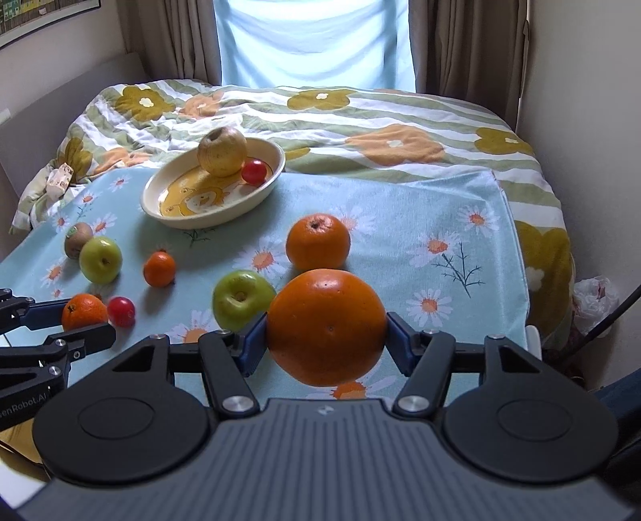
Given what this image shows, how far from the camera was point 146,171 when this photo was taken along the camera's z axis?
45.5cm

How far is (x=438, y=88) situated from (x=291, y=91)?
0.72 metres

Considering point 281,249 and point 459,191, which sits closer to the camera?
point 281,249

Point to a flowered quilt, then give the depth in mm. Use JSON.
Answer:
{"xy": [360, 116], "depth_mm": 964}

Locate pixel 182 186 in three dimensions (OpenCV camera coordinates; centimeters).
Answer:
(-20.5, -8.7, 38.9)

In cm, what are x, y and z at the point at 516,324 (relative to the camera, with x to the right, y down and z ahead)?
(15.5, 6.3, 19.9)

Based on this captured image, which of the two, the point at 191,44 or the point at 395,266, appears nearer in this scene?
the point at 395,266

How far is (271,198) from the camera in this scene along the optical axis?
363 millimetres

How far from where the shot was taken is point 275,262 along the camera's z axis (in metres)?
0.28

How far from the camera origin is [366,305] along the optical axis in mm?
122

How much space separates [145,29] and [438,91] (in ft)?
5.62

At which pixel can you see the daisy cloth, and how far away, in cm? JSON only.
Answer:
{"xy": [440, 224], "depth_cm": 30.9}

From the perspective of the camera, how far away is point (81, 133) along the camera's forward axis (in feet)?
2.94

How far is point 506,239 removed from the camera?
27.2cm

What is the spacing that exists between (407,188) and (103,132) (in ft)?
4.28

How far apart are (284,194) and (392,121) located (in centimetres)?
71.7

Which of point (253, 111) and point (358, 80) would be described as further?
point (358, 80)

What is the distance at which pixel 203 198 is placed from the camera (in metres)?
0.36

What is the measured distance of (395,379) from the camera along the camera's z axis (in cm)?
19.7
